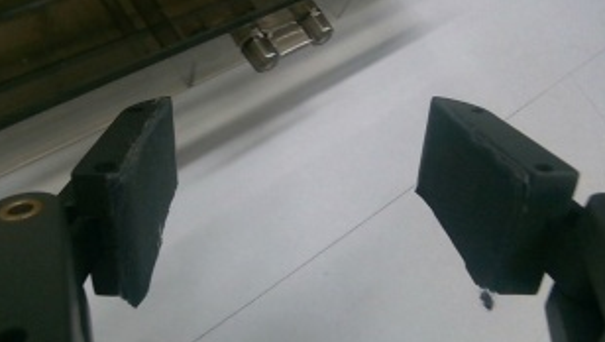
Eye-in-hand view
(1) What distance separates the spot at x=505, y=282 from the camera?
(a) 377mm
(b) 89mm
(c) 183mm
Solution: (b)
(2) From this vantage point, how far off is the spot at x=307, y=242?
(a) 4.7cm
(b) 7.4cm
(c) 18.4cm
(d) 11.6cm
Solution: (c)
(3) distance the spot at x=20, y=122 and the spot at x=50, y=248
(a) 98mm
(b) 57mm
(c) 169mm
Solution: (b)
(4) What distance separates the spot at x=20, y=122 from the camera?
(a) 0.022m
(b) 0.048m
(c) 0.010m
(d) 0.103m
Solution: (d)
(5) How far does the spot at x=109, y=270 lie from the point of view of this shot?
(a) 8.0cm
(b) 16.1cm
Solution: (a)
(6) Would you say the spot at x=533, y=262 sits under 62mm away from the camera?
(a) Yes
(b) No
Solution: (b)
